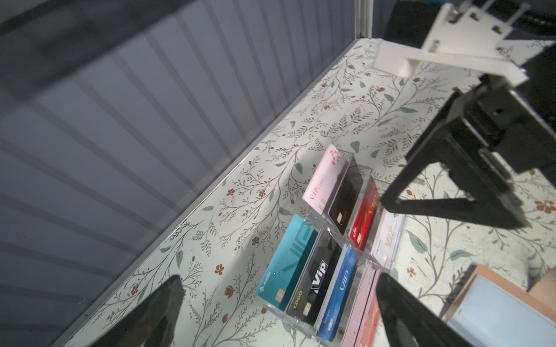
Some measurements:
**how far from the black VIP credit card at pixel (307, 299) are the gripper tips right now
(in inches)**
5 inches in a straight line.

